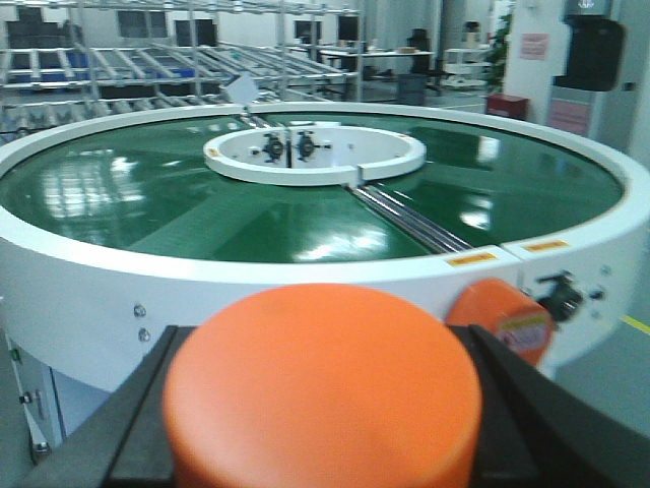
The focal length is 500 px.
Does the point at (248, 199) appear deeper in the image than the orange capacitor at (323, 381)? yes
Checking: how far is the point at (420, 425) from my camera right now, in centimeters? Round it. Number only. 8
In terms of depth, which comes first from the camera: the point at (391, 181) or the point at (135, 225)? point at (135, 225)
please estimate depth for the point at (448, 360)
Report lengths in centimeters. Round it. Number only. 9
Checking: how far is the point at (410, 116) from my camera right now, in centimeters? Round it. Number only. 209
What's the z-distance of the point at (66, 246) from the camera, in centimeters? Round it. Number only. 77
